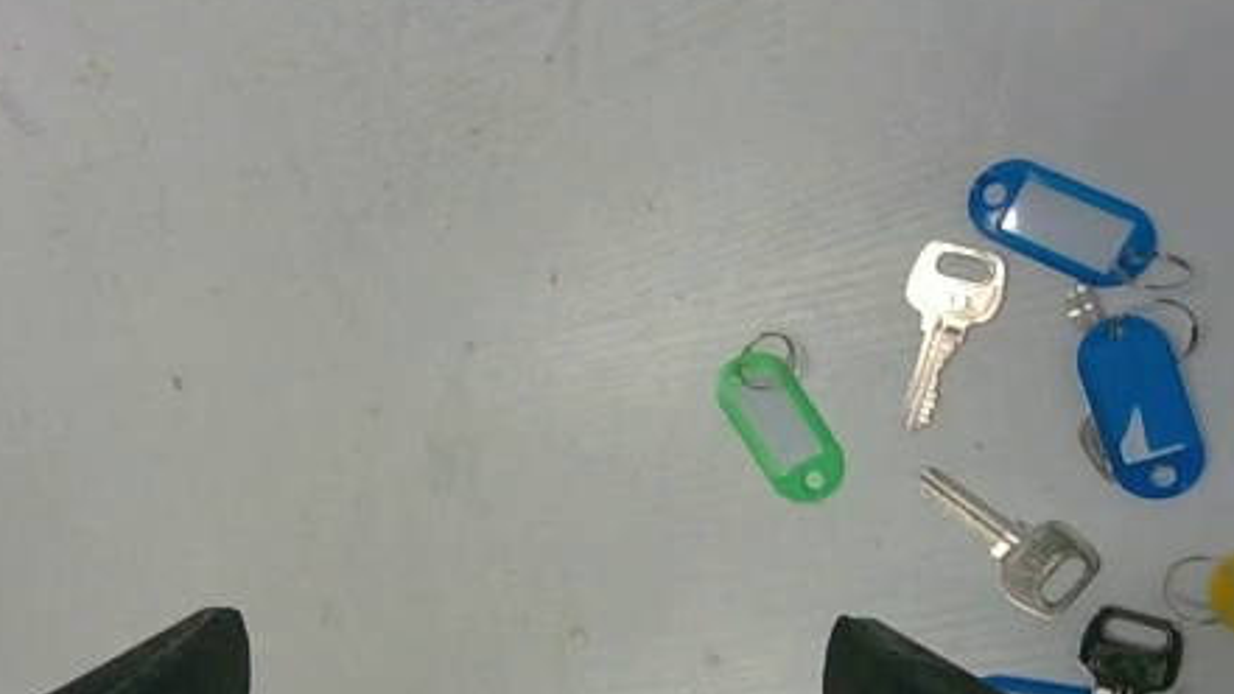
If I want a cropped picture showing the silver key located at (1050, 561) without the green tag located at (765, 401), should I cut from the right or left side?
left
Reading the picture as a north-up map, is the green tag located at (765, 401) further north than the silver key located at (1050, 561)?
yes
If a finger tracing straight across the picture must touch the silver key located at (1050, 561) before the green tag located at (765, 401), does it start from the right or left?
right
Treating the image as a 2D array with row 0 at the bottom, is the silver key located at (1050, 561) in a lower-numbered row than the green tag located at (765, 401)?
yes
